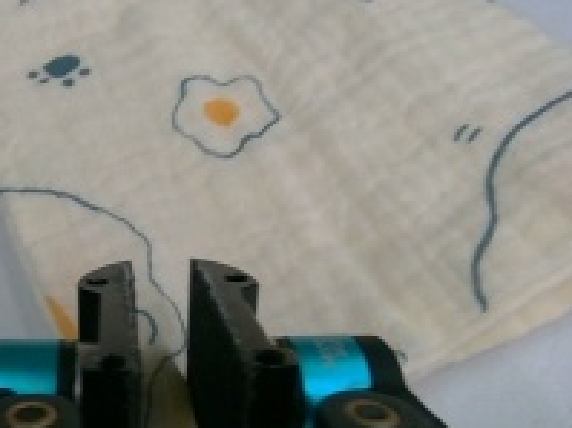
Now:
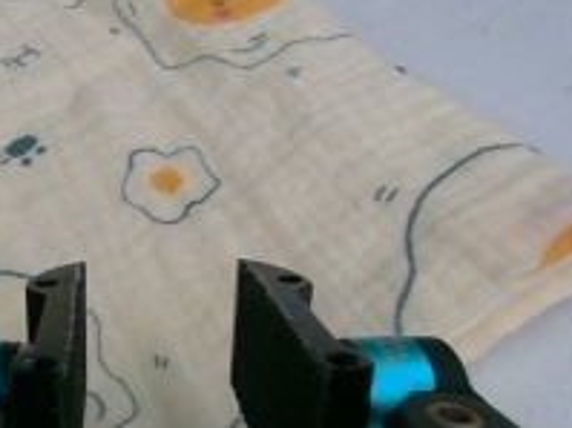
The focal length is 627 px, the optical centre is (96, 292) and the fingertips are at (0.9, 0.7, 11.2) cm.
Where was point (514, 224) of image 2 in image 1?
out of view
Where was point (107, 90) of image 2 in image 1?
[158, 12]
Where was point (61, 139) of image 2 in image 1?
[107, 61]
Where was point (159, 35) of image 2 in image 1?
out of view
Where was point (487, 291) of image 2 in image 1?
out of view
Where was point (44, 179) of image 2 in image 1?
[87, 101]
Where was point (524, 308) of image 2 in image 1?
out of view
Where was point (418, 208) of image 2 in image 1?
[502, 150]
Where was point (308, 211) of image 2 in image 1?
[378, 148]
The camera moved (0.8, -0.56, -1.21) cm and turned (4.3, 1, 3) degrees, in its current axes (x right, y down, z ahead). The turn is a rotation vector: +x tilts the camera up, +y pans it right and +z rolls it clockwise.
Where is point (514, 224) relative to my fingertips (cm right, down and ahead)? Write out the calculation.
Same point in image 1: out of view, so can't triangulate
Estimated depth ≈ 15.8 cm
Right of the camera = (x - centre x) × depth / focal length = (514 - 96) × 15.8 / 627 = 10.5 cm
Down from the camera = (y - centre y) × depth / focal length = (224 - 292) × 15.8 / 627 = -1.7 cm
From the fingertips = (right, down, depth) - fingertips = (10.5, -1.7, 15.8) - (0.9, 0.7, 11.2) = (9.6, -2.4, 4.6) cm
Would closing now pinch that exact spot? no
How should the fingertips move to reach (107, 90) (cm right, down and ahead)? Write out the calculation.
Same point in image 1: (158, 12)
Lens distortion: small, but there's too little parallax to triangulate reliably
Estimated depth ≈ 21.5 cm
Right of the camera = (x - centre x) × depth / focal length = (107 - 96) × 21.5 / 627 = 0.4 cm
Down from the camera = (y - centre y) × depth / focal length = (90 - 292) × 21.5 / 627 = -6.9 cm
From the fingertips = (right, down, depth) - fingertips = (0.4, -6.9, 21.5) - (0.9, 0.7, 11.2) = (-0.5, -7.6, 10.3) cm
Would closing now pinch that exact spot? no
